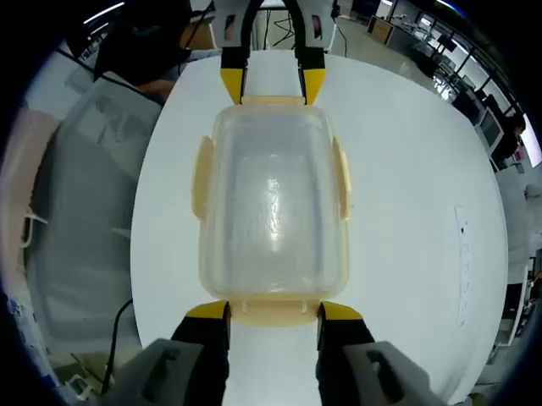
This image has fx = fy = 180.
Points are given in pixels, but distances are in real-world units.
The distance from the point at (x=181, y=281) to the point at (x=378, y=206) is 26.8 centimeters.
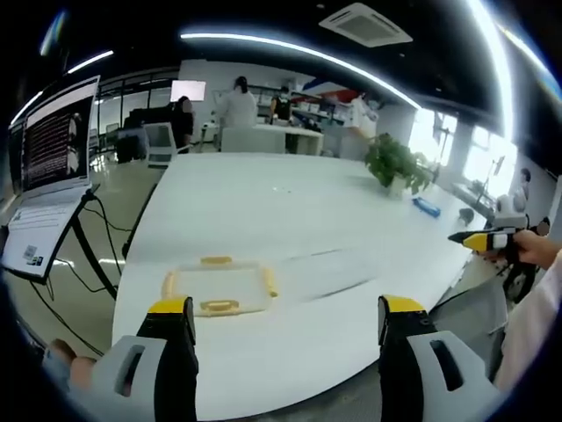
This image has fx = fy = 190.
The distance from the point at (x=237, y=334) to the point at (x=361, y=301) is 23.3 centimeters.
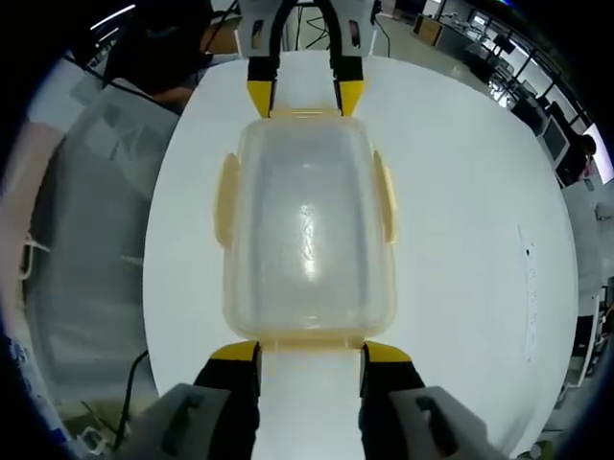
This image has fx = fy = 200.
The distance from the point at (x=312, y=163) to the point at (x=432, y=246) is 15.7 centimeters.
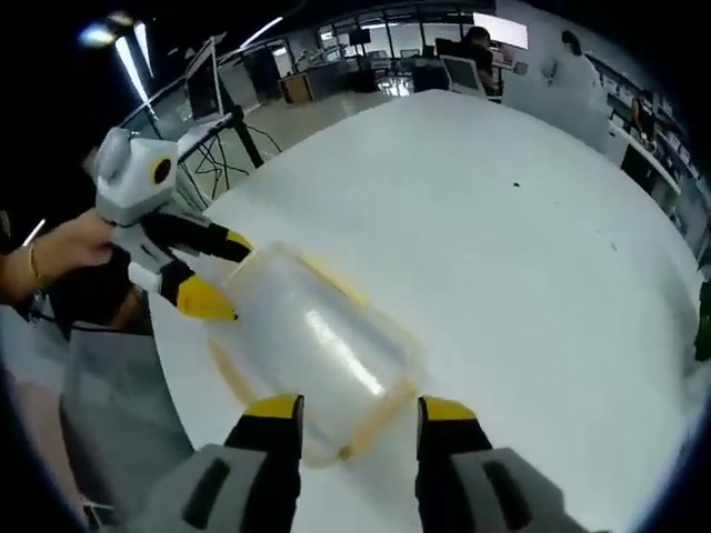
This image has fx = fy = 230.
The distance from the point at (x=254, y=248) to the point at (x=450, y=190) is 30.1 centimeters.
